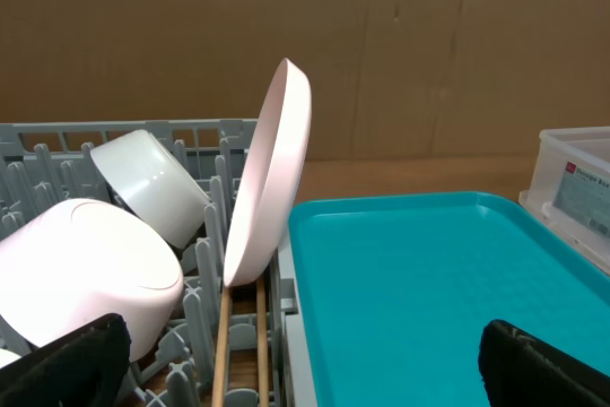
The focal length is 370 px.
horizontal and vertical gripper correction for the chopsticks at (x=220, y=351) - Left: 0.058 m / down: 0.129 m.
gripper approach offset of the chopsticks at (x=220, y=351) - 0.111 m.
